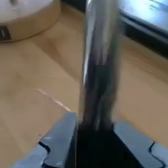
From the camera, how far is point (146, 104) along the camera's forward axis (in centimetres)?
23.4

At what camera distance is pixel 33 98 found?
0.26 metres

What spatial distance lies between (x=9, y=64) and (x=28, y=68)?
0.098 ft

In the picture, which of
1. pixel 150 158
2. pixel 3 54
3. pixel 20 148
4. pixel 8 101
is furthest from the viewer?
pixel 3 54

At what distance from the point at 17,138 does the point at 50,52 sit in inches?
5.00

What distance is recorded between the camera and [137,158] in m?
0.07

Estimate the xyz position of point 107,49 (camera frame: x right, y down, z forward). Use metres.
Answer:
(0.008, -0.013, 0.088)

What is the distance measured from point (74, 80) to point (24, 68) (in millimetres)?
68

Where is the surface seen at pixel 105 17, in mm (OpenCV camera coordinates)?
(8, -24, 87)

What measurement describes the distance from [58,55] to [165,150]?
0.797 feet

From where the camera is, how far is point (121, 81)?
0.26m

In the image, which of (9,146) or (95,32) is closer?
(95,32)

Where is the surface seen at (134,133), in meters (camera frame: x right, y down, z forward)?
(0.017, 0.017, 0.084)

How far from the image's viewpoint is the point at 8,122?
23.6 cm

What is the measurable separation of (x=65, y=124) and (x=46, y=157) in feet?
0.08

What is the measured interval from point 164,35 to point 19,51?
18.3 centimetres

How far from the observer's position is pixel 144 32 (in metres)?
0.29

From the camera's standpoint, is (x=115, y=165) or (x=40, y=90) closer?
(x=115, y=165)

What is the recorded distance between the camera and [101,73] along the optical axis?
8.8 centimetres

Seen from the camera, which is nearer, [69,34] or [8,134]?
[8,134]

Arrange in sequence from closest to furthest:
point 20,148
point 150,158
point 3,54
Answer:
point 150,158 → point 20,148 → point 3,54

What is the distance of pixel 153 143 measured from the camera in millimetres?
77

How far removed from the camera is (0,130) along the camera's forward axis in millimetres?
230
